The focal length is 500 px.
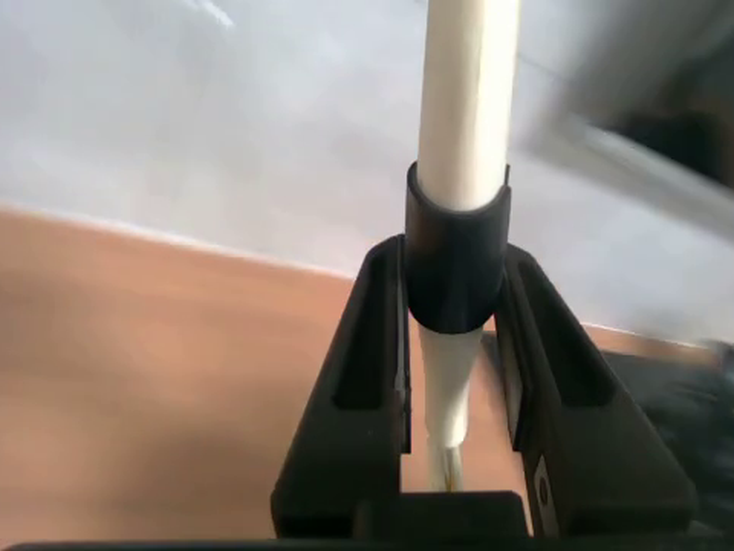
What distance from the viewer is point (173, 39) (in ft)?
1.777

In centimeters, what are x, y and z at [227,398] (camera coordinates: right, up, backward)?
(-15.1, -13.4, -55.7)

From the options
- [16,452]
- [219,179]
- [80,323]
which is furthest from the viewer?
[219,179]

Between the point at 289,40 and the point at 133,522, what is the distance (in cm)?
50.0

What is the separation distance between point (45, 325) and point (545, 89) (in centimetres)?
64.6

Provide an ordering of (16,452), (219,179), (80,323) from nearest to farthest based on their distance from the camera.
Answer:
(16,452), (80,323), (219,179)

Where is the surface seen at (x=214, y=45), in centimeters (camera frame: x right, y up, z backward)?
(-16.2, 24.9, -55.3)

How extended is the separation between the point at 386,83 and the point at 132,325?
0.409 metres

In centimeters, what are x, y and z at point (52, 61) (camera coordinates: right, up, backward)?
(-32.1, 21.9, -53.9)

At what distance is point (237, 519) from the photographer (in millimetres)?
470

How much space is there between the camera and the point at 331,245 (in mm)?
790

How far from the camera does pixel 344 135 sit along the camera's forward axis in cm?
65.7

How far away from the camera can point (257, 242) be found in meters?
0.754

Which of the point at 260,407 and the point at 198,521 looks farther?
the point at 260,407

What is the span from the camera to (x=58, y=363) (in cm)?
50.6

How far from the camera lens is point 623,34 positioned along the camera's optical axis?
0.616 m

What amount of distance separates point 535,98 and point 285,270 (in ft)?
1.398

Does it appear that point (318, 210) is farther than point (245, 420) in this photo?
Yes

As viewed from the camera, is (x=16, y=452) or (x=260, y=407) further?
(x=260, y=407)

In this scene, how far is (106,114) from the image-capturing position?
58.6 cm

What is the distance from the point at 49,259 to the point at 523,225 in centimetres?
65.1

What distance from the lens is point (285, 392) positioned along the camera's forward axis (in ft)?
1.949

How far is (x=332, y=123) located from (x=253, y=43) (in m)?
0.131
